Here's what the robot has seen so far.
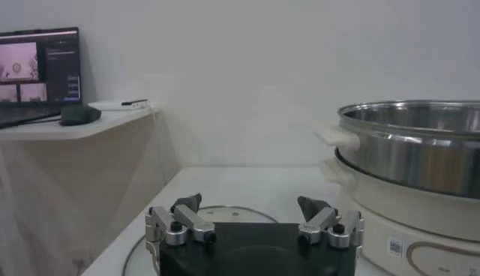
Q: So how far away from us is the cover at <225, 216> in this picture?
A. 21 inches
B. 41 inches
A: A. 21 inches
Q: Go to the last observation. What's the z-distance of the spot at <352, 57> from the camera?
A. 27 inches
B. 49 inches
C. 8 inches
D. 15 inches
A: A. 27 inches
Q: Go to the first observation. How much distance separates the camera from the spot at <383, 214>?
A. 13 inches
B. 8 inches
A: A. 13 inches
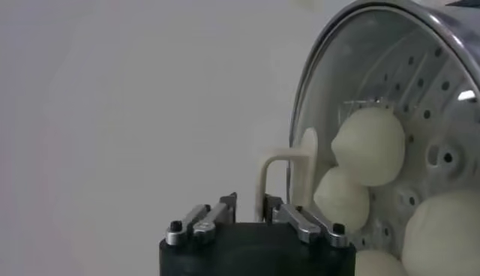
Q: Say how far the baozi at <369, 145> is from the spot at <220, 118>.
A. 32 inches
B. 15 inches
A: B. 15 inches
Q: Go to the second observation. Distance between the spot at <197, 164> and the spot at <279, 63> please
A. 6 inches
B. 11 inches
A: B. 11 inches
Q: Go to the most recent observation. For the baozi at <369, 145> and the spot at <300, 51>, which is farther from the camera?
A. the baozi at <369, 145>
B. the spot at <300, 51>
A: B. the spot at <300, 51>
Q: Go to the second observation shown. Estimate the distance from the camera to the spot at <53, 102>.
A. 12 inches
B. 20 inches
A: B. 20 inches
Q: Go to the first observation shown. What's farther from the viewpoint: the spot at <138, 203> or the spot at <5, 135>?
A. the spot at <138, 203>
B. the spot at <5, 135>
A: A. the spot at <138, 203>
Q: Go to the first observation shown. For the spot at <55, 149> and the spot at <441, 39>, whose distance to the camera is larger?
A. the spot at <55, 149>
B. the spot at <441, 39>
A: A. the spot at <55, 149>
